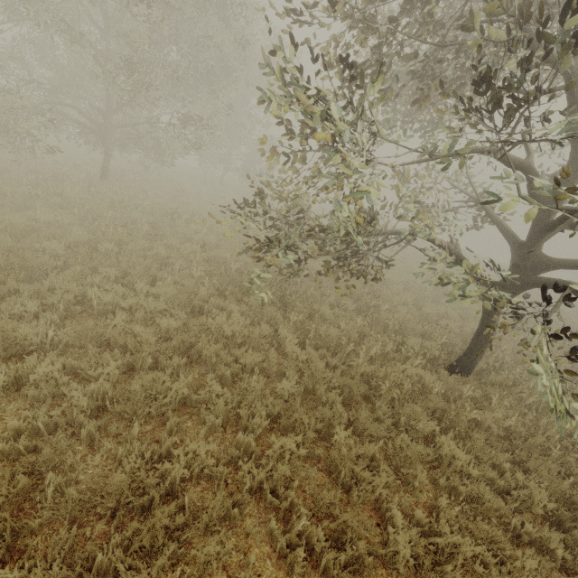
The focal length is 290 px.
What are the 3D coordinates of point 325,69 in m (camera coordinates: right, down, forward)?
(0.46, -2.79, 3.66)

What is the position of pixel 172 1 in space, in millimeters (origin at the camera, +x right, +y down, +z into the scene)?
(-4737, -11742, 11797)

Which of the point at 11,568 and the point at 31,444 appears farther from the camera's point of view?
the point at 31,444

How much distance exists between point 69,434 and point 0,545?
4.45ft

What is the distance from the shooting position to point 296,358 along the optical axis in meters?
6.39

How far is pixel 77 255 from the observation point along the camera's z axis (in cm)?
679

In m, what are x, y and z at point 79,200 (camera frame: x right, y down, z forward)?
(-7.74, -3.25, 10.66)

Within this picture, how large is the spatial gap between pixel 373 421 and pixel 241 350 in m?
2.86

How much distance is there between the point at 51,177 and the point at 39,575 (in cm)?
1504

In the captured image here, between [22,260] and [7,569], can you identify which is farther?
[22,260]

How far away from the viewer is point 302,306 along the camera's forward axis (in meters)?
8.12

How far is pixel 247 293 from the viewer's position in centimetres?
820

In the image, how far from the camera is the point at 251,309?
7.62 metres

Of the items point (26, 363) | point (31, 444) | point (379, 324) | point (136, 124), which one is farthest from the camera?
point (136, 124)

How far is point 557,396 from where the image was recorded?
3.34 m

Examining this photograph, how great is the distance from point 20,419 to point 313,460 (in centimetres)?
401

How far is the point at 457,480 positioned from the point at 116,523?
462cm

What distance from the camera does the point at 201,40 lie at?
11750mm

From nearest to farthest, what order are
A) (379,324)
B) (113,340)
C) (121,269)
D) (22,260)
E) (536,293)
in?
1. (113,340)
2. (22,260)
3. (121,269)
4. (379,324)
5. (536,293)

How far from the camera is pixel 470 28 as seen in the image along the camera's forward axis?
3336mm

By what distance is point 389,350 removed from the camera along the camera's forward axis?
7.02m

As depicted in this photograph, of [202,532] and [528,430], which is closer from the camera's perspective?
[202,532]

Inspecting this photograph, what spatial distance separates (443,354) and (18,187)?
51.4ft
